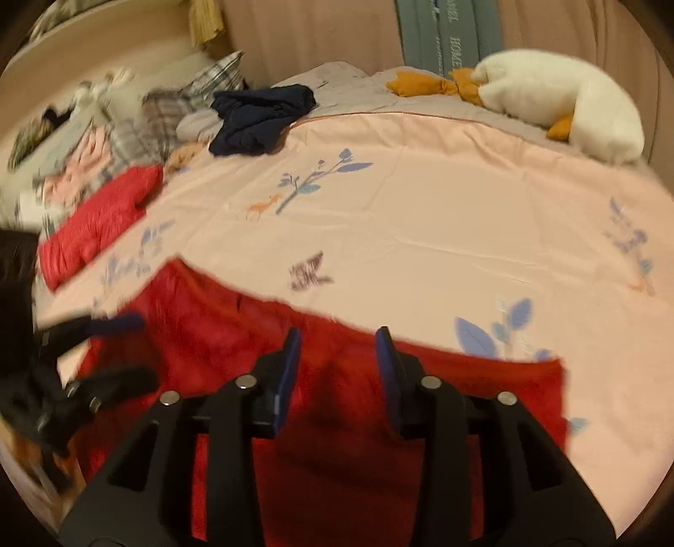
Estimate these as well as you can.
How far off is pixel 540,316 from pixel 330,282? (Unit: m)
0.224m

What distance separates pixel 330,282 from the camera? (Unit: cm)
27.6cm

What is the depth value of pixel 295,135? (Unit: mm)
569mm

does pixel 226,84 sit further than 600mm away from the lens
yes

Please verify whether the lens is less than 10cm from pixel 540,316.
no

